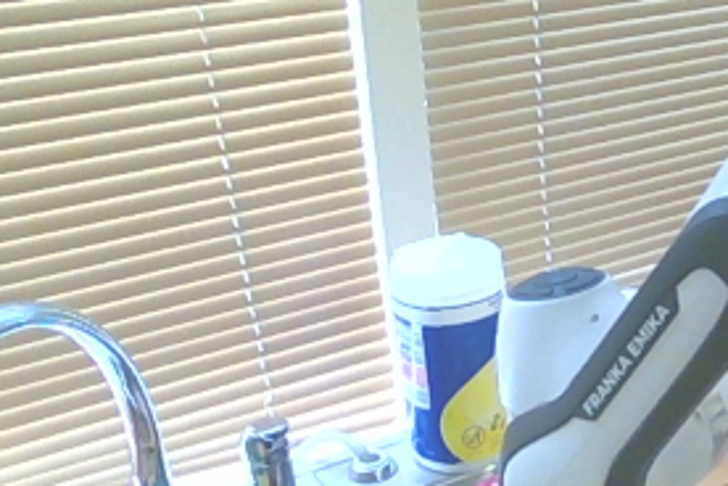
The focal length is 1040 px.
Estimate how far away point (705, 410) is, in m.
0.642
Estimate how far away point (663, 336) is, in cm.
52.9
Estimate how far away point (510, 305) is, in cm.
70.0
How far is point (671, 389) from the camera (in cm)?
53.3
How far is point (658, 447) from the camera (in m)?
0.560
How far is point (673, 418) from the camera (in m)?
0.542
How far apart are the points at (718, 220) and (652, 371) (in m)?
0.087
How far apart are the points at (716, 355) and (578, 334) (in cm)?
17.5
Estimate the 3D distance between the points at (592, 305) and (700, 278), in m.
0.176
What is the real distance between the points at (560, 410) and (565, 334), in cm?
10.8
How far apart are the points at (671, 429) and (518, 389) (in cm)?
17.7
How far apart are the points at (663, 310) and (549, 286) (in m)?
0.187
